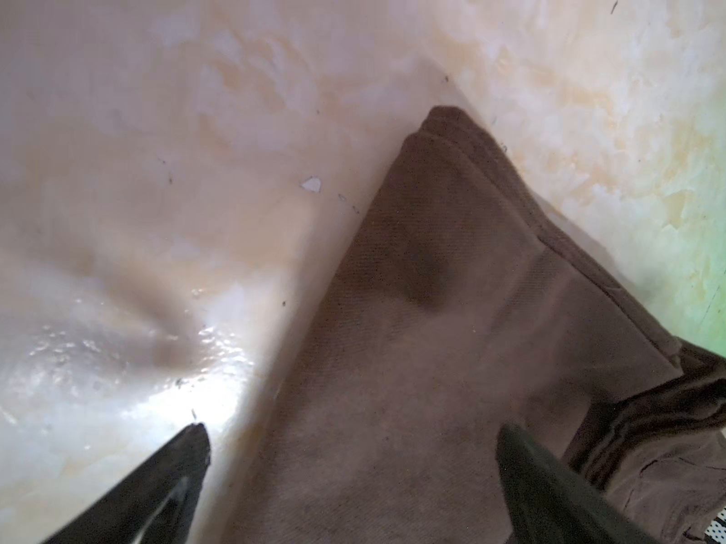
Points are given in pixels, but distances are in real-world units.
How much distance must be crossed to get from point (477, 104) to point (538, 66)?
0.042 m

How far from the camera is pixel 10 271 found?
0.265 ft

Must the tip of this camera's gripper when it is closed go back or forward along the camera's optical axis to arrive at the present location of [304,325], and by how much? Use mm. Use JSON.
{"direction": "forward", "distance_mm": 31}

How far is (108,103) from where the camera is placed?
0.269ft

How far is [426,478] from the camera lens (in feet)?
0.517

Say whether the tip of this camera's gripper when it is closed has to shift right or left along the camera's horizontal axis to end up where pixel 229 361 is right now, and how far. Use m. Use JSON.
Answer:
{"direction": "left", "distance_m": 0.048}

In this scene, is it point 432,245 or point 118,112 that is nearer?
point 118,112

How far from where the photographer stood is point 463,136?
0.134 metres

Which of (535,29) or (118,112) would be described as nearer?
(118,112)

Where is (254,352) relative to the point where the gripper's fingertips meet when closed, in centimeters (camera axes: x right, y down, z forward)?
(-3.9, -2.0, 2.4)

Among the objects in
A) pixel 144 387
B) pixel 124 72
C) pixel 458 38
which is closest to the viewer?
pixel 124 72

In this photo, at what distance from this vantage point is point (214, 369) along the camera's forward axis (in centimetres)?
11.4

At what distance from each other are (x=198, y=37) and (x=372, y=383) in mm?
134

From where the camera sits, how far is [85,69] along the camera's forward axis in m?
0.078

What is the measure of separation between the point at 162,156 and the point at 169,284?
3.8 centimetres

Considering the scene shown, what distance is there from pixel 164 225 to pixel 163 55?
46mm

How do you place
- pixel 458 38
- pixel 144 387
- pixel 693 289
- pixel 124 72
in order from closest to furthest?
pixel 124 72
pixel 144 387
pixel 458 38
pixel 693 289

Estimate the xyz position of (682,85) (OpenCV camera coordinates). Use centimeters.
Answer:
(21.5, -11.8, 21.4)

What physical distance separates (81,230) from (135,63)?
0.048m

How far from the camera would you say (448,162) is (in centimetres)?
13.1

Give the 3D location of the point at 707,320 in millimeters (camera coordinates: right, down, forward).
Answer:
(380, 50, 354)

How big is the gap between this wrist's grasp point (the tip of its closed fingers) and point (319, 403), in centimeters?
4.0

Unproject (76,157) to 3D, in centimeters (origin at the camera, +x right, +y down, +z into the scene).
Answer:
(-8.1, -3.0, 8.2)

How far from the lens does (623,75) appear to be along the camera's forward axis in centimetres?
18.2

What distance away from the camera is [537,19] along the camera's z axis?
0.471 ft

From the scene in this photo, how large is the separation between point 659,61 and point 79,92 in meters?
0.294

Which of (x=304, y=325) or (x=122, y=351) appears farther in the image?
(x=304, y=325)
